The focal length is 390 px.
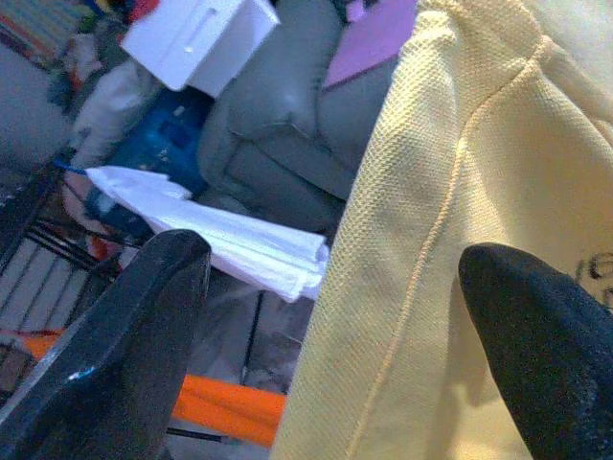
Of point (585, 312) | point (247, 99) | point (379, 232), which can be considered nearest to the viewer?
point (585, 312)

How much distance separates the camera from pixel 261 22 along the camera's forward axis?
97.5 centimetres

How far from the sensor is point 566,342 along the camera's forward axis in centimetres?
6.4

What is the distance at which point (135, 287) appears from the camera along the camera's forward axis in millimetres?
70

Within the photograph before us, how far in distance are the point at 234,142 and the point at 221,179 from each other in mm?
129

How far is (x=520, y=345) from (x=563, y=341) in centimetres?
1.3

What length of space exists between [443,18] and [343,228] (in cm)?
5.2

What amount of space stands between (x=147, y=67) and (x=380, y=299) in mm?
1061

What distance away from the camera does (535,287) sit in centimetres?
7.3

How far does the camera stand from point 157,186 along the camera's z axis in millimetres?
894

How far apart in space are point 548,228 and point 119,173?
2.936 feet

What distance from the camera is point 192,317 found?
0.303 ft

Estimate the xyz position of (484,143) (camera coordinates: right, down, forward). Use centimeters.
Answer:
(4.6, -2.3, 10.1)

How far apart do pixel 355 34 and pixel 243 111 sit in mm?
337

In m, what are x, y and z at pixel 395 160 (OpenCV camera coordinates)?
(0.019, -0.016, 0.087)

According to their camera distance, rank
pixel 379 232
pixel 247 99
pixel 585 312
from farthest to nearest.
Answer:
1. pixel 247 99
2. pixel 379 232
3. pixel 585 312

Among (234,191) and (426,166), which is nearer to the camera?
(426,166)

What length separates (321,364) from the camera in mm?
87

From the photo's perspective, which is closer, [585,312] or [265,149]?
[585,312]

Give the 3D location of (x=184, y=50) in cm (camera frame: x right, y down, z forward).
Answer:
(-30.8, -44.6, 95.2)

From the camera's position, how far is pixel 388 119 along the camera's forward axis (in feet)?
0.292

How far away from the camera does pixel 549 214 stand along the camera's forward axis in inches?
4.68
